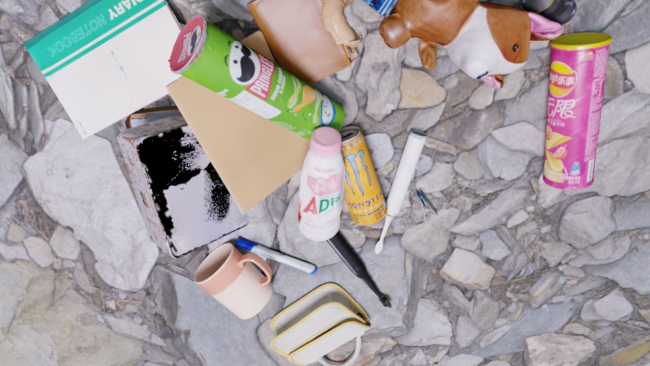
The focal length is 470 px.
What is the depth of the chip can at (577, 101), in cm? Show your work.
Edge pixels: (582, 32), (572, 189)
Real size across the line of sight ~ 22.1 cm
Size in the image = sqrt((582 - 572)**2 + (189 - 32)**2) = 157 px
Distance from the camera = focal length * real size / size in the image = 470 * 22.1 / 157 = 66.2 cm
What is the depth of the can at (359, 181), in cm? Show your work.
Edge pixels: (343, 127), (372, 224)
Real size across the line of sight ~ 15.2 cm
Size in the image = sqrt((372 - 343)**2 + (224 - 127)**2) = 101 px
Distance from the camera = focal length * real size / size in the image = 470 * 15.2 / 101 = 70.7 cm
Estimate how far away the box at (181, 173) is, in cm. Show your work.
Edge pixels: (130, 115), (211, 242)
Real size across the line of sight ~ 22.1 cm
Size in the image = sqrt((211 - 130)**2 + (242 - 115)**2) = 151 px
Distance from the camera = focal length * real size / size in the image = 470 * 22.1 / 151 = 68.8 cm
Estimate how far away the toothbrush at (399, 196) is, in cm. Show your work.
Edge pixels: (419, 129), (377, 254)
Real size across the line of sight ~ 20.8 cm
Size in the image = sqrt((419 - 377)**2 + (254 - 129)**2) = 132 px
Distance from the camera = focal length * real size / size in the image = 470 * 20.8 / 132 = 74.1 cm
